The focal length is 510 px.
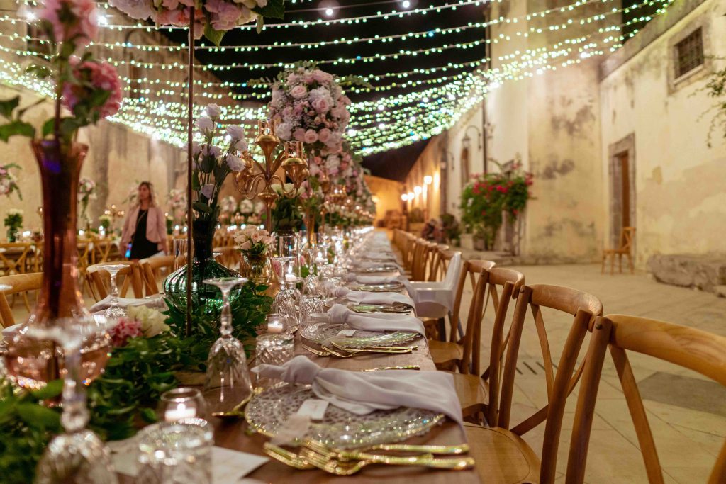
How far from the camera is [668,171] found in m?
8.34

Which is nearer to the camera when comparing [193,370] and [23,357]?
[23,357]

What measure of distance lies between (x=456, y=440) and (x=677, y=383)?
3142mm

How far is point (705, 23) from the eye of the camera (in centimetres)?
719

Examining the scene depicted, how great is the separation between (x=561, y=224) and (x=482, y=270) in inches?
384

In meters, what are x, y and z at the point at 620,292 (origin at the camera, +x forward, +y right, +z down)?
(6.73, 3.42, 0.67)

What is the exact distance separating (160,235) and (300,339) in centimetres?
423

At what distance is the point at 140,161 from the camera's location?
14.5m

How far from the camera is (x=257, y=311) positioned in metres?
1.54

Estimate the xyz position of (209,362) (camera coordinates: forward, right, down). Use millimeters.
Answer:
(933, -282, 222)

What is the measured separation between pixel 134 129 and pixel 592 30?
11.7 m

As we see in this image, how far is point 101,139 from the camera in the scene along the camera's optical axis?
12.2 m

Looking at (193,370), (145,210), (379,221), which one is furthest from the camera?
(379,221)

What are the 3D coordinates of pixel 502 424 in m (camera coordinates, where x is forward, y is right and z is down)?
(1.64, 0.45, 0.59)

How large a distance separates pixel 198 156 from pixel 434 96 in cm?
1389

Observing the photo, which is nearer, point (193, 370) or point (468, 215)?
point (193, 370)

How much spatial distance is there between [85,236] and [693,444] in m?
8.07

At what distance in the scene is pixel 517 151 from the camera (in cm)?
1194

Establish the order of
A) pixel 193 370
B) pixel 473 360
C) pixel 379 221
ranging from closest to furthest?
pixel 193 370, pixel 473 360, pixel 379 221

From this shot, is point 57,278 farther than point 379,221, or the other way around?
point 379,221

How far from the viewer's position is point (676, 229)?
8203mm

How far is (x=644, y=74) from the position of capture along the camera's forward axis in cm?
895

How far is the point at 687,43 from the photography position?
25.5ft
